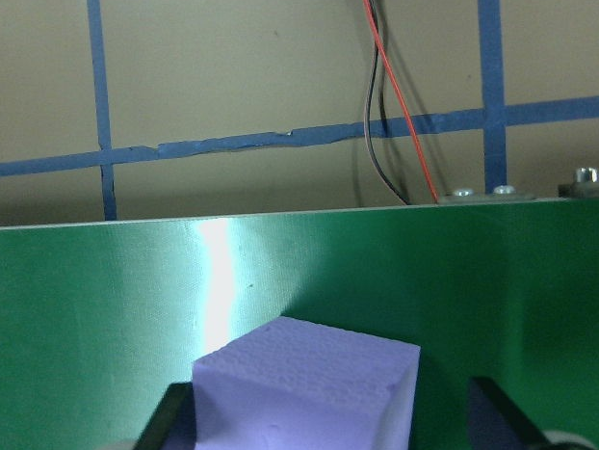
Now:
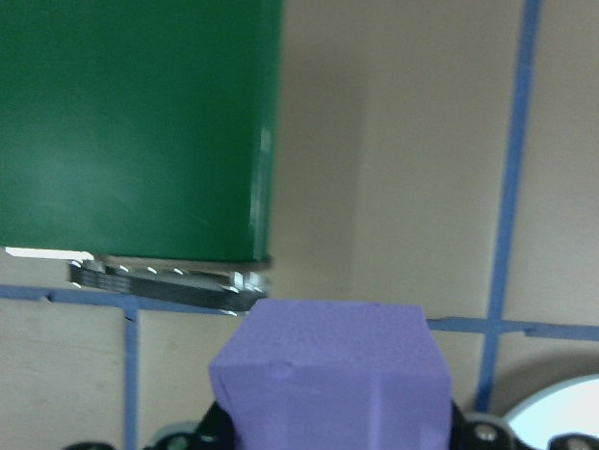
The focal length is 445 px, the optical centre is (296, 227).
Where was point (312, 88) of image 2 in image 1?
out of view
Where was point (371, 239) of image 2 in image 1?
out of view
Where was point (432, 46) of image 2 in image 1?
out of view
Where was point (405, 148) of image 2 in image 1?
out of view
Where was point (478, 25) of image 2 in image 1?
out of view
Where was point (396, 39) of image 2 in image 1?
out of view
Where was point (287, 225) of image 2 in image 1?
out of view
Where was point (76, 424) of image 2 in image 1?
out of view
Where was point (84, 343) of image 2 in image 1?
out of view
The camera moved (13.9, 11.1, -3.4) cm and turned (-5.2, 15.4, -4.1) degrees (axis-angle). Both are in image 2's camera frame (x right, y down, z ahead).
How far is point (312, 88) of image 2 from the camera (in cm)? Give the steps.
Same point in image 1: out of view, so can't triangulate
Depth by eye ≈ 27.7 cm
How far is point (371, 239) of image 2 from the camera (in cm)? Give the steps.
Same point in image 1: out of view, so can't triangulate
Depth by eye ≈ 28.9 cm
